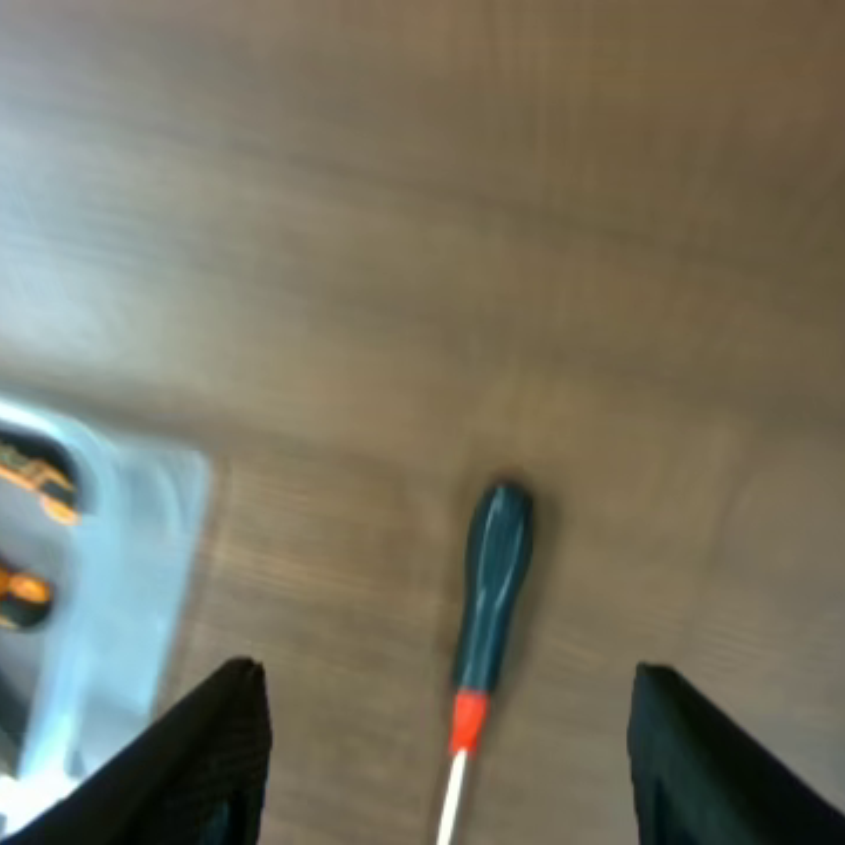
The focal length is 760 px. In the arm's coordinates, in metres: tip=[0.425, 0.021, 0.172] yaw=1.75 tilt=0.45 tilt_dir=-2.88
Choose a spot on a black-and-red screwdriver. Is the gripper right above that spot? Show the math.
Black-and-red screwdriver: at (501, 517)
Going straight down, the gripper lands at: (474, 526)
Error right in the image: about 0.009 m
Error up in the image: about 0.003 m
Image right, in the arm's axes = (cos(yaw), sin(yaw)) = (cos(1.75), sin(1.75)) = (-0.178, 0.984)
Image up, in the arm's axes = (-sin(yaw), cos(yaw)) = (-0.984, -0.178)
Move = error right * image right + error up * image up = 0.009 * (-0.178, 0.984) + 0.003 * (-0.984, -0.178) = (-0.005, 0.008) m
Target = tip + move = (0.425, 0.021) + (-0.005, 0.008) = (0.420, 0.029) m
Distance to move = sqrt((-0.005)^2 + 0.008^2) = 0.009 m
Lined up (within 0.02 m)? 0.009 < 0.02, so yes
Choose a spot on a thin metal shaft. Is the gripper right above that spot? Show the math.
Thin metal shaft: at (461, 759)
Going straight down, the gripper lands at: (474, 526)
Error right in the image: about -0.005 m
Error up in the image: about -0.086 m
Image right, in the arm's axes = (cos(yaw), sin(yaw)) = (cos(1.75), sin(1.75)) = (-0.178, 0.984)
Image up, in the arm's axes = (-sin(yaw), cos(yaw)) = (-0.984, -0.178)
Move = error right * image right + error up * image up = -0.005 * (-0.178, 0.984) + (-0.086) * (-0.984, -0.178) = (0.086, 0.010) m
Target = tip + move = (0.425, 0.021) + (0.086, 0.010) = (0.511, 0.031) m
Distance to move = sqrt(0.086^2 + 0.010^2) = 0.087 m
Lined up (within 0.02 m)? 0.087 >= 0.02, so no
